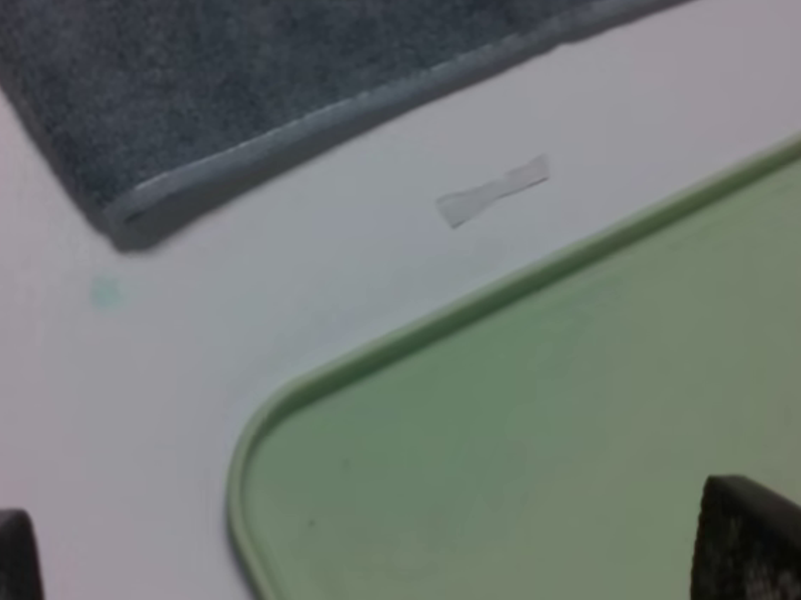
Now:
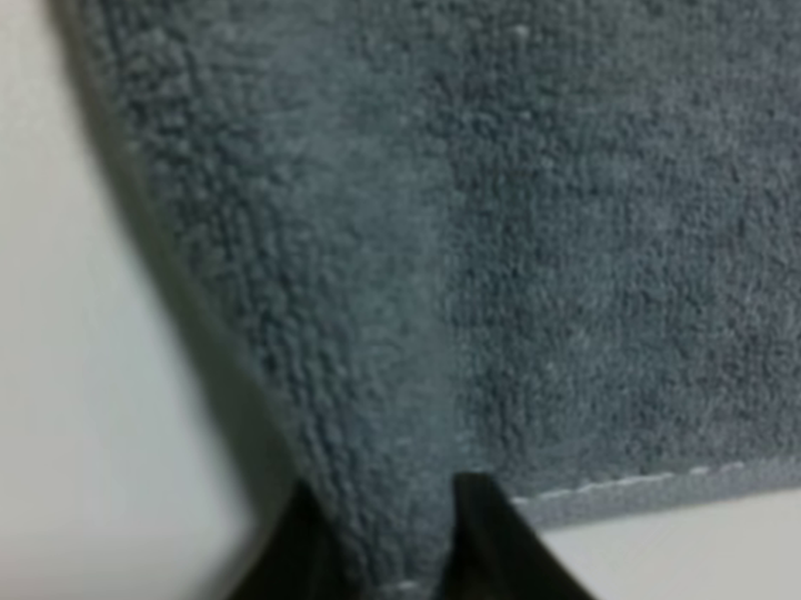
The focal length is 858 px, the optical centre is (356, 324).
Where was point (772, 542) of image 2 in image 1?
[422, 133]
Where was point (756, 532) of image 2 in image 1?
[411, 130]
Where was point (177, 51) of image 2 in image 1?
out of view
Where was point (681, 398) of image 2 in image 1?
[327, 67]
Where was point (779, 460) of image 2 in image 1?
[395, 84]
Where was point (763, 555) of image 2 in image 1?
[421, 141]
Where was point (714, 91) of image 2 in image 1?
out of view
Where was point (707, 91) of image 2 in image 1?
out of view
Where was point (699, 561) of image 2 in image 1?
[387, 153]
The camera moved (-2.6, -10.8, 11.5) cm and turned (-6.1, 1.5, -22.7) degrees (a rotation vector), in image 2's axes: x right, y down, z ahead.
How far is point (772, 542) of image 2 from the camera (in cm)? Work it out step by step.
In image 1: (422, 133)
Lens distortion: small
Without the rotation = (422, 133) rotated by (6.1, -1.5, 22.7) degrees = (490, 75)
Parallax in y = 75 − 542 = -467 px
Pixels from centre = 75 − 324 = -249 px
Depth = (focal length × move down − pixels from centre × move ahead) / parallax = (858 × (-10.8) − (-249) × 11.5) / (-467) = (-9266.4 − (-2863.5)) / (-467) = -6402.9 / (-467) = 13.7 cm
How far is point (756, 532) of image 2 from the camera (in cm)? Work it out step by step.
In image 1: (411, 130)
Lens distortion: small
Without the rotation = (411, 130) rotated by (6.1, -1.5, 22.7) degrees = (481, 68)
Parallax in y = 68 − 532 = -464 px
Pixels from centre = 68 − 324 = -256 px
Depth = (focal length × move down − pixels from centre × move ahead) / parallax = (858 × (-10.8) − (-256) × 11.5) / (-464) = (-9266.4 − (-2944)) / (-464) = -6322.4 / (-464) = 13.6 cm
